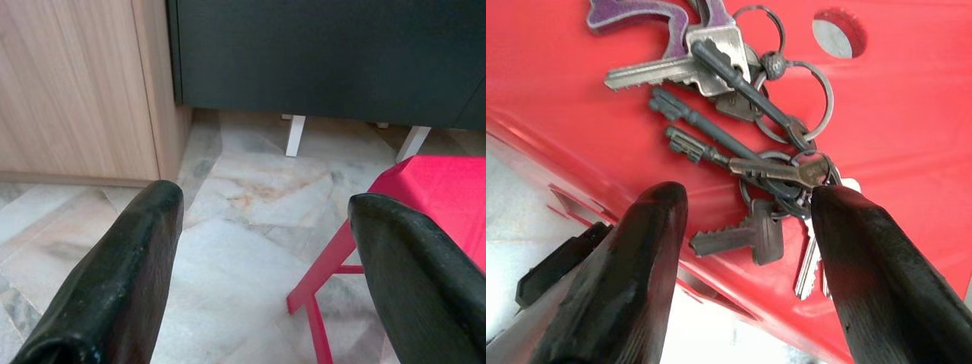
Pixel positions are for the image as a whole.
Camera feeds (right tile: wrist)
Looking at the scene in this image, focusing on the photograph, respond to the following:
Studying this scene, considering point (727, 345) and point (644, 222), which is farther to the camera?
point (727, 345)

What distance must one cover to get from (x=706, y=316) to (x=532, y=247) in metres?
0.30

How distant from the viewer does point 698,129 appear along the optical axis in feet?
0.37

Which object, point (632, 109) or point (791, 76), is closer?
point (632, 109)

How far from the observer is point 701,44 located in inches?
3.90

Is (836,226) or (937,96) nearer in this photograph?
(836,226)

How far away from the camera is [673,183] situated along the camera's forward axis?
108mm

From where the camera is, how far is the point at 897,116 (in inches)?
5.77

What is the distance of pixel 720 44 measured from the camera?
108 millimetres

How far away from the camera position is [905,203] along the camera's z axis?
140mm

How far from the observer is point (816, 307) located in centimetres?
12.1

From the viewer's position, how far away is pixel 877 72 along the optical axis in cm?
14.7

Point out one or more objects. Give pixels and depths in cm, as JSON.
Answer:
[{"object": "keys", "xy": [744, 152], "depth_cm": 11.4}]

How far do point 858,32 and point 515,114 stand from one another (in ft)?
0.49

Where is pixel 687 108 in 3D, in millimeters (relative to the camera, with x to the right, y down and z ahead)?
(-15, -24, 107)

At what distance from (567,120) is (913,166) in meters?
0.15

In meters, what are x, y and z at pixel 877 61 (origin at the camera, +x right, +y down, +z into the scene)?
(0.071, -0.056, 0.149)
